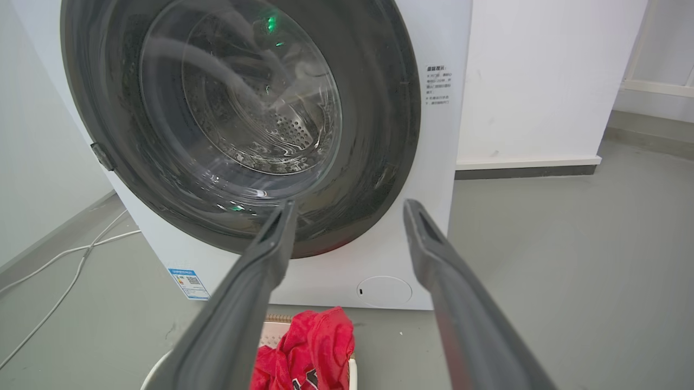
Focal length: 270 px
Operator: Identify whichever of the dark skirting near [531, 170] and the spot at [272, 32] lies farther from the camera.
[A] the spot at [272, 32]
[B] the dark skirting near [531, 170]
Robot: B
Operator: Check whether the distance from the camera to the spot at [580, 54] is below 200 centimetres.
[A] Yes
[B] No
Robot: A
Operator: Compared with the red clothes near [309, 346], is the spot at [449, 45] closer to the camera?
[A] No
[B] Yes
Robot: B
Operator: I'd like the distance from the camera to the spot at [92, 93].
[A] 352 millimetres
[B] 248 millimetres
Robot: A
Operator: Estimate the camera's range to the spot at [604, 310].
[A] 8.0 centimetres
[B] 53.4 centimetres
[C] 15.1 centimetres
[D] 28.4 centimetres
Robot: B
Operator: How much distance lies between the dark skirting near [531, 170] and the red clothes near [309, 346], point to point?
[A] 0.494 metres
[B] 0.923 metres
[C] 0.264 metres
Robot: B
